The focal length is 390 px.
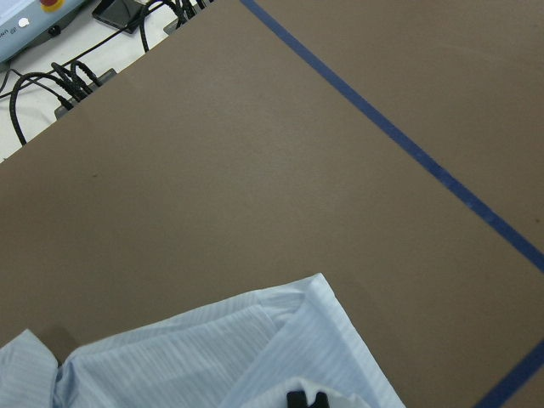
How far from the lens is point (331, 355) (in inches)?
10.04

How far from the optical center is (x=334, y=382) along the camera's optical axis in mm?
251

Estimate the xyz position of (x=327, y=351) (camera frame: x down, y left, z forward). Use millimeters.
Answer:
(97, -36, 257)

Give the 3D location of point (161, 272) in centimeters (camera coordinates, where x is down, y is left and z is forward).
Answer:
(5.5, 8.8, 30.9)

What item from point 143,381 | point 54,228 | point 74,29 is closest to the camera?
point 143,381

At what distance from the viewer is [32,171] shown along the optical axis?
1.187 feet

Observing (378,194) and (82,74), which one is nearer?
(378,194)

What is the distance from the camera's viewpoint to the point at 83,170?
35.3 centimetres

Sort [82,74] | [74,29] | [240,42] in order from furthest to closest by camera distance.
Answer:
1. [74,29]
2. [82,74]
3. [240,42]

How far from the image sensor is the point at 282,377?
262 millimetres

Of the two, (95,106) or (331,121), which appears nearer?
(331,121)

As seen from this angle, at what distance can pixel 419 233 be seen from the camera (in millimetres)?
284

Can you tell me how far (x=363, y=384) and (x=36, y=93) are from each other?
21.40 inches

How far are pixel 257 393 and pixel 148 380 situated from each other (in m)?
0.079

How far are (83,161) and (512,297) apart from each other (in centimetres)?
35.9

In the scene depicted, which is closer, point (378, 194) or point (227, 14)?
point (378, 194)

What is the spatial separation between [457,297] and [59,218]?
1.057ft

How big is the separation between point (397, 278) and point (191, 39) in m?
0.291

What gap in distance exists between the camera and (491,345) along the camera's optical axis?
0.252 meters

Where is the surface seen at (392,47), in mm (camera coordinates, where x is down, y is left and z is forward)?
(-135, -104, 342)

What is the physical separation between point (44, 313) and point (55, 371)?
0.171 feet

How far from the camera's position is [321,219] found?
0.301m

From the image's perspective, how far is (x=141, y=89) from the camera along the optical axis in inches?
14.67
